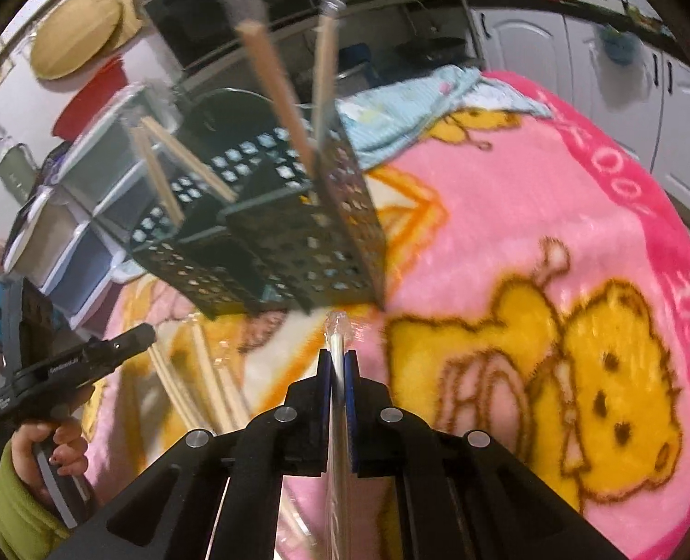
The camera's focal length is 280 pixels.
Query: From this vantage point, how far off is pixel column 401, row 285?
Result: 197mm
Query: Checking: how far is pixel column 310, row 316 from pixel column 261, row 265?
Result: 57mm
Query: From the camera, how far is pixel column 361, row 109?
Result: 342mm
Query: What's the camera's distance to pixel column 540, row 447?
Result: 104mm
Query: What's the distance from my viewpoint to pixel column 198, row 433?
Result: 63mm
